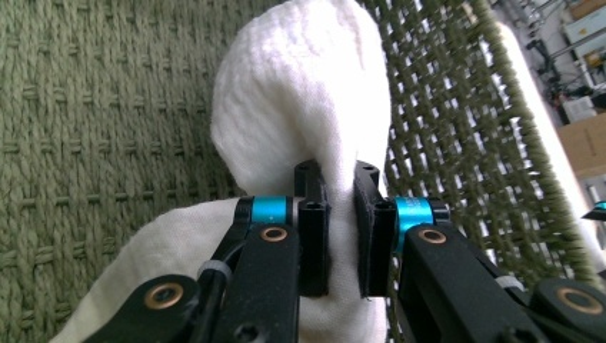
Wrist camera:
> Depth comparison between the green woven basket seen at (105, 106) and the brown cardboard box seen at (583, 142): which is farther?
the brown cardboard box
